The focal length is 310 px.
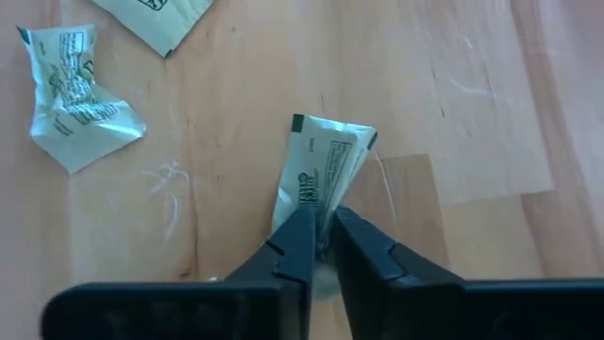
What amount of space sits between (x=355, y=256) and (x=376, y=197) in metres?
0.039

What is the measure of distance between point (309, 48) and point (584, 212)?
0.384 feet

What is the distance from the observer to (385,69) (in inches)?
4.49

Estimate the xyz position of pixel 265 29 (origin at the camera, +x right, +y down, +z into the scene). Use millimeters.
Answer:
(-13, -51, 114)

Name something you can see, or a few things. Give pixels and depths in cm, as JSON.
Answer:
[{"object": "wooden table", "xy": [472, 113], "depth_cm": 11.3}, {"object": "crumpled packet", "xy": [75, 94], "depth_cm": 10.1}]

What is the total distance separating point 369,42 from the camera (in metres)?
0.115

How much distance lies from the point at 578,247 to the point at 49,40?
19.8cm

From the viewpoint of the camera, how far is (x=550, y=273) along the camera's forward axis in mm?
108

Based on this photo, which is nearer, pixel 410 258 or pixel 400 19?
pixel 410 258

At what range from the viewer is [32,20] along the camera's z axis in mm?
112

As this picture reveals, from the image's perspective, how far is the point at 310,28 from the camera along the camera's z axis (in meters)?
0.115

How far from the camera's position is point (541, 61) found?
116mm

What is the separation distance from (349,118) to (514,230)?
7.2cm

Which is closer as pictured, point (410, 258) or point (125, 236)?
point (410, 258)

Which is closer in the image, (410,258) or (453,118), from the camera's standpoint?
(410,258)

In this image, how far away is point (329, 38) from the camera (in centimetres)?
11.4

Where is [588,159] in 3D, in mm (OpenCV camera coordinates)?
(106, -3, 113)

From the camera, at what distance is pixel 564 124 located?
0.373ft
